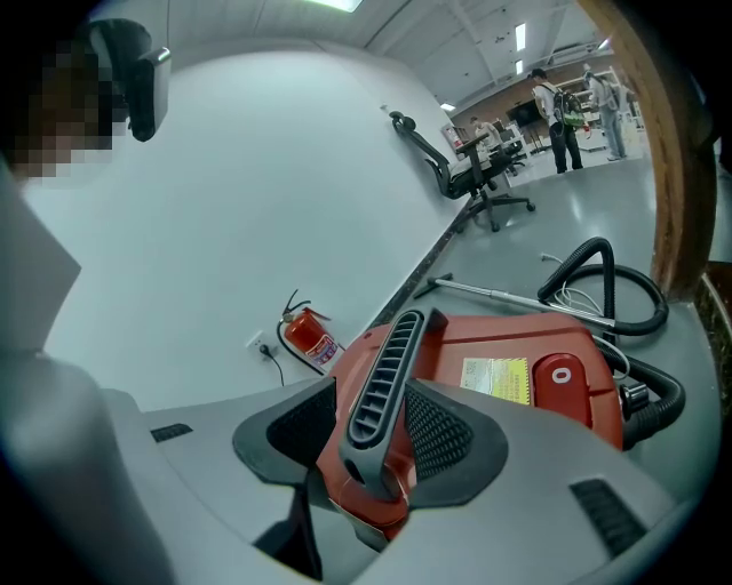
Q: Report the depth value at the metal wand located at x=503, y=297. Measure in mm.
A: 544mm.
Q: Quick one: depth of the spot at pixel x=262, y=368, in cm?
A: 58.6cm.
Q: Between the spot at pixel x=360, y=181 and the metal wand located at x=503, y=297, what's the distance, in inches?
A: 36.7in.
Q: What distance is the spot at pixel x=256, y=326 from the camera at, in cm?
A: 59.1cm.
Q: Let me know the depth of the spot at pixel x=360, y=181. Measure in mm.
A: 895mm.
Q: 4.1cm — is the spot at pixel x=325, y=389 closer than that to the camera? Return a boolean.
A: False
